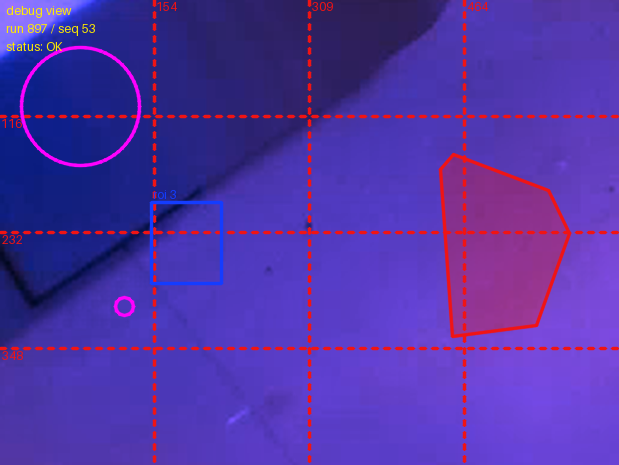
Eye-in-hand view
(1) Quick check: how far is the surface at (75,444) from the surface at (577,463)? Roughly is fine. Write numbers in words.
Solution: Six centimetres.
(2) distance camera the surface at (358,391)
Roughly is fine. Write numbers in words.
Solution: Seventeen centimetres.
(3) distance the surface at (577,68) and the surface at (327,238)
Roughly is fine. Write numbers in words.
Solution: Four centimetres.
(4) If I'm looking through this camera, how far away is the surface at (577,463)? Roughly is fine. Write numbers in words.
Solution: Seventeen centimetres.
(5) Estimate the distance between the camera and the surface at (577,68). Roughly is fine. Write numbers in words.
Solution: Nineteen centimetres.
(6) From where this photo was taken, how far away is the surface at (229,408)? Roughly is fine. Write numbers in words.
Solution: Seventeen centimetres.
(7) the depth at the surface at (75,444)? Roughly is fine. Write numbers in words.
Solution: Seventeen centimetres.
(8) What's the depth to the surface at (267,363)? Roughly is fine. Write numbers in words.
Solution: Seventeen centimetres.
